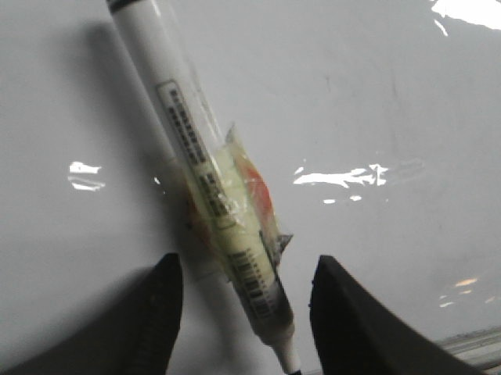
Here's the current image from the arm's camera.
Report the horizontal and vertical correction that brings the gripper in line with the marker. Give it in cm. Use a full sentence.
Pointing the fingers straight at the marker calls for a shift of 0.9 cm left and 3.1 cm up.
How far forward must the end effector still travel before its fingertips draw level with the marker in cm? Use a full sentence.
Only counting the approach direction, the marker is forward of the fingertip plane by 1.1 cm.
